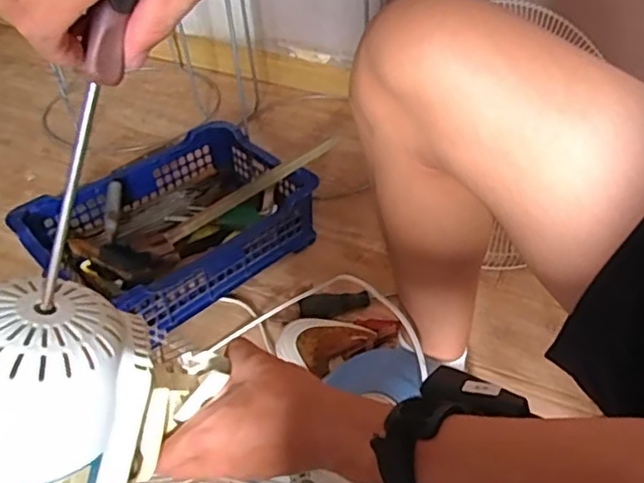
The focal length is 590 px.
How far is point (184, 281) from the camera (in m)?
0.825
